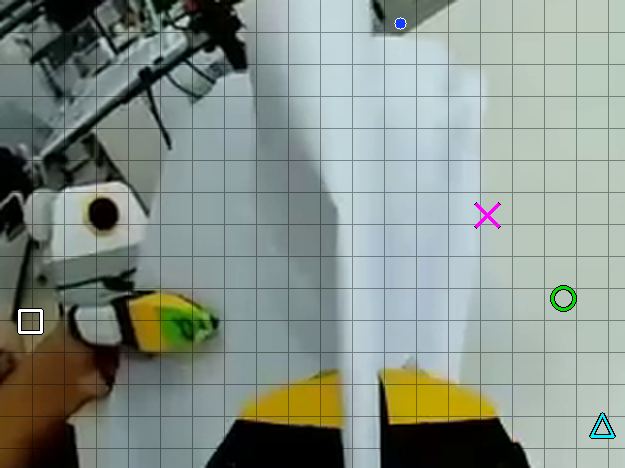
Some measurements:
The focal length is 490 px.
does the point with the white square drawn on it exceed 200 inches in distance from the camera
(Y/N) N
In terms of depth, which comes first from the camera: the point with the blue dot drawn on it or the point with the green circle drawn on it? The point with the green circle drawn on it
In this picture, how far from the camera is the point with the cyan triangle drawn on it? 6.6 inches
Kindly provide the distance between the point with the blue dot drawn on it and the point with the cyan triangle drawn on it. 77.3 inches
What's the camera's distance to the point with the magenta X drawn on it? 11.8 inches
